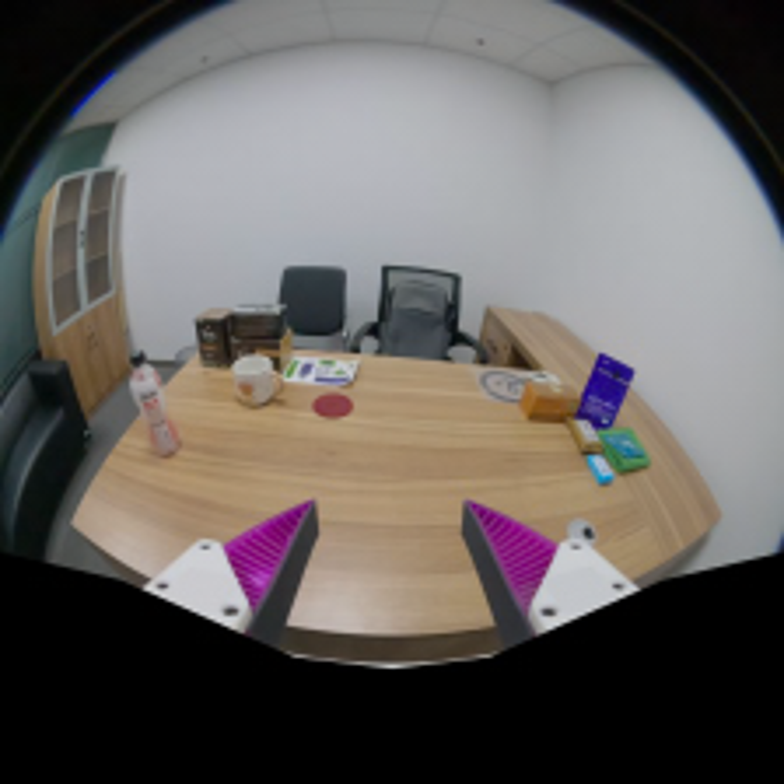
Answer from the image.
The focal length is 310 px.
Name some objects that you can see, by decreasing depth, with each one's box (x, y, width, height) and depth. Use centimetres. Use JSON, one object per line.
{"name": "black office chair", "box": [280, 266, 70, 84], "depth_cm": 160.2}
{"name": "black office chair", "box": [350, 266, 136, 98], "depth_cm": 143.7}
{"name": "wooden cabinet", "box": [480, 308, 59, 63], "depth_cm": 136.9}
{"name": "white paper booklet", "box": [284, 357, 76, 28], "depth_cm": 80.5}
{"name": "dark brown box", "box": [231, 329, 59, 45], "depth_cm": 72.6}
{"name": "dark brown box", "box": [196, 308, 35, 60], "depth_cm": 69.3}
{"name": "orange box", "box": [522, 382, 59, 42], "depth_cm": 68.3}
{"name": "dark brown box", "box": [231, 304, 56, 36], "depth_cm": 68.2}
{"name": "red round coaster", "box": [312, 396, 42, 20], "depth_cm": 68.2}
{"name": "purple box", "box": [578, 354, 56, 73], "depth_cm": 66.2}
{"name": "white mug", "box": [231, 354, 53, 52], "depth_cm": 60.4}
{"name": "green packet", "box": [598, 427, 53, 45], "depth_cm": 57.9}
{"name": "blue small box", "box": [588, 455, 24, 31], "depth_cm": 56.4}
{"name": "pink plastic bottle", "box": [130, 354, 52, 101], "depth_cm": 38.9}

